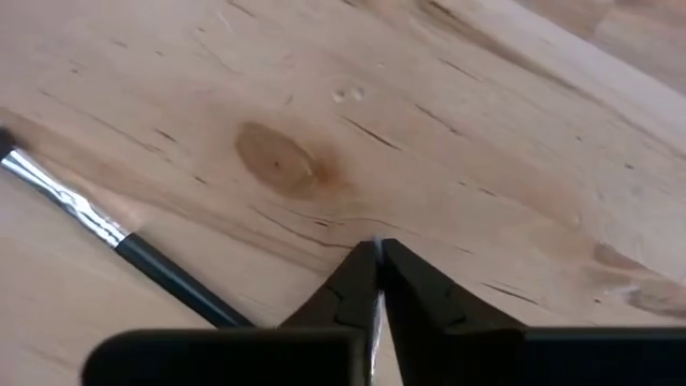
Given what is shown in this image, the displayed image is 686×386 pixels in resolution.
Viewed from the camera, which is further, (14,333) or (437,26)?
(14,333)

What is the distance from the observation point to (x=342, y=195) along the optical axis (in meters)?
0.087

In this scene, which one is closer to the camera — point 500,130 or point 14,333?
point 500,130

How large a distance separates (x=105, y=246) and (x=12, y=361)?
0.061 m

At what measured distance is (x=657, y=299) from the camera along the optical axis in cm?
9.0

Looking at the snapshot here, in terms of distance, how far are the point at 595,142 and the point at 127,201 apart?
11.7 cm

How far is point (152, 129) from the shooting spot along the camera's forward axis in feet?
0.278

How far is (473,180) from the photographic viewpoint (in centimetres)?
8.3

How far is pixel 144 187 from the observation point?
9.0cm

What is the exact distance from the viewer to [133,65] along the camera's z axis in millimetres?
80

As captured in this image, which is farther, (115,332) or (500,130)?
(115,332)

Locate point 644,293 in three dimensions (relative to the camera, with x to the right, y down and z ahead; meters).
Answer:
(0.077, 0.026, 0.090)

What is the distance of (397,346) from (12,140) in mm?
111

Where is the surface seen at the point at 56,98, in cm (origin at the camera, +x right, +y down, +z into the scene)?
(-7.1, -2.3, 8.4)

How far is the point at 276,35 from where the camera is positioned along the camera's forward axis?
0.249ft

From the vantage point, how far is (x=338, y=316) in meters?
0.061

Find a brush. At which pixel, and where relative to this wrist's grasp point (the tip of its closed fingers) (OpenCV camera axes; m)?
(119, 246), offset (-0.073, -0.004, -0.015)

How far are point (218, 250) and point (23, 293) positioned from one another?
0.214ft
